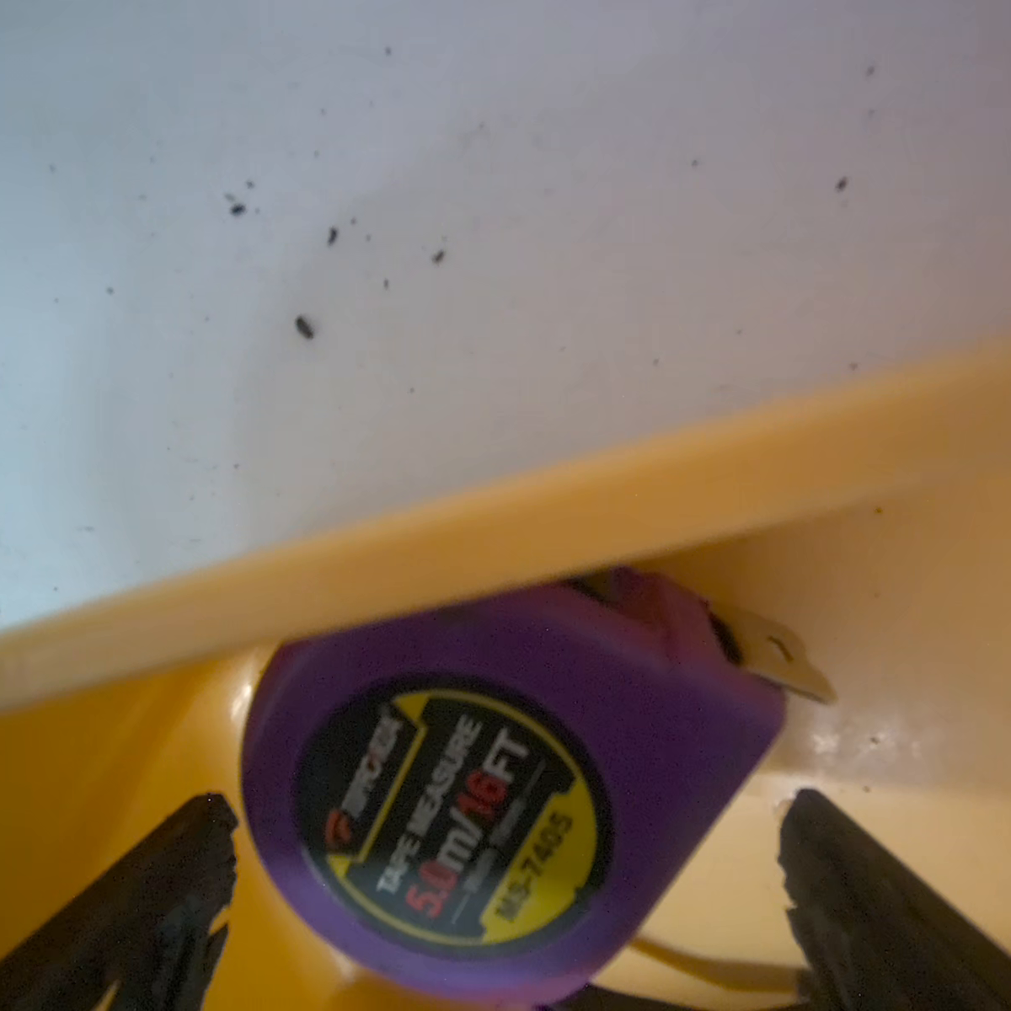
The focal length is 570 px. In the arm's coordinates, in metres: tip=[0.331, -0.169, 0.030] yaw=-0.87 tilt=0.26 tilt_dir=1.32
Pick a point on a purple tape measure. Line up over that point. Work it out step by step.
Purple tape measure: pixel (497, 760)
Going straight down, the gripper lands at: (508, 820)
Gap right in the image ~ 0.001 m
Gap up in the image ~ 0.021 m
Image right, in the arm's axes = (cos(yaw), sin(yaw)) = (cos(-0.87), sin(-0.87)) = (0.645, -0.764)
Image up, in the arm's axes = (-sin(yaw), cos(yaw)) = (0.764, 0.645)
Move = gap right * image right + gap up * image up = 0.001 * (0.645, -0.764) + 0.021 * (0.764, 0.645) = (0.017, 0.013) m
Target = tip + move = (0.331, -0.169) + (0.017, 0.013) = (0.348, -0.156) m
Length of the move = sqrt(0.017**2 + 0.013**2) = 0.021 m
Lined up before moving (within 0.02 m)? 0.021 >= 0.02, so no
